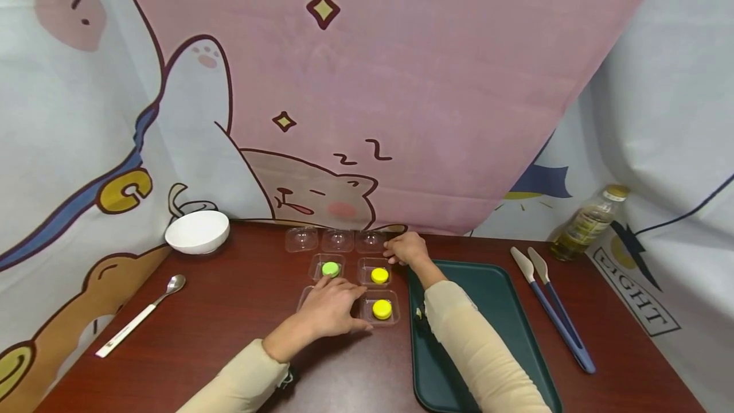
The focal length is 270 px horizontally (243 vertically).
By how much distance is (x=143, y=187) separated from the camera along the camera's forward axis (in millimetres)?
498

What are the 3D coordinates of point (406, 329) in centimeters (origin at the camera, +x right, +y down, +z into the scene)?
(8.8, 24.8, 50.0)

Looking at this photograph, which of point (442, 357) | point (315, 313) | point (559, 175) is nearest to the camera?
point (315, 313)

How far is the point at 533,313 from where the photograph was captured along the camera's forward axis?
520 mm

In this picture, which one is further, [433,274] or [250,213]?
[250,213]

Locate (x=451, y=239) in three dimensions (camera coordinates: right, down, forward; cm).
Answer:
(26.4, 9.9, 77.0)

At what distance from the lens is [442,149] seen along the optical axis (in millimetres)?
454

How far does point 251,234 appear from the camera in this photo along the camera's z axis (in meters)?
0.68

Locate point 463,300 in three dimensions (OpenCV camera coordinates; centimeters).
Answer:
(15.7, 15.5, 40.8)

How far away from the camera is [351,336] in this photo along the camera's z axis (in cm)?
49.4

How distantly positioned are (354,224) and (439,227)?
202 millimetres

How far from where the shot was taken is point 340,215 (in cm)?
62.6

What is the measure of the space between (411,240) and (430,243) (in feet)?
0.80

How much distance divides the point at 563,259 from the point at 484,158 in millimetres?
407

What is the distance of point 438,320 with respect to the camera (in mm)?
413

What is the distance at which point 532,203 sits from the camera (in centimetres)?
60.8

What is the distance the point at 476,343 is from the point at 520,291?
28.5 centimetres

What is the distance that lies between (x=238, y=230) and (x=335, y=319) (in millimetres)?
412

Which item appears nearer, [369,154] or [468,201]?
[369,154]

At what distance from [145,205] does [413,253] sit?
1.703 ft

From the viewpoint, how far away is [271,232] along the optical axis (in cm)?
68.6

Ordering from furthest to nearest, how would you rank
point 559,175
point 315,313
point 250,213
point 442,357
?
point 250,213, point 559,175, point 442,357, point 315,313

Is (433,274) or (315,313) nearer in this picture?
(315,313)
